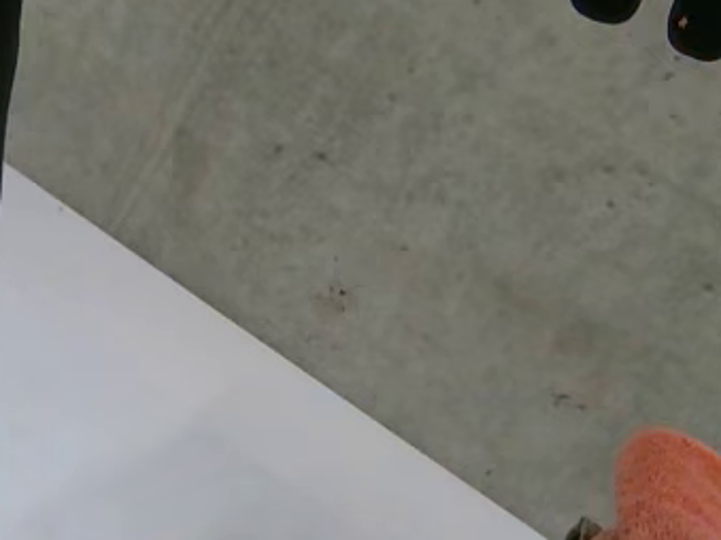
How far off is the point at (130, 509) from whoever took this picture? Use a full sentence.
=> The distance between the camera and the point at (130, 509) comes out to 45.1 centimeters.
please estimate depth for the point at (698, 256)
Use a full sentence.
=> The point at (698, 256) appears at a camera distance of 65.0 centimeters.
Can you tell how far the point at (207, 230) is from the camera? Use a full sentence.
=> The camera sees the point at (207, 230) at a depth of 74.7 centimeters.
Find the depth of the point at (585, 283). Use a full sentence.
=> The camera is separated from the point at (585, 283) by 67.5 centimeters.
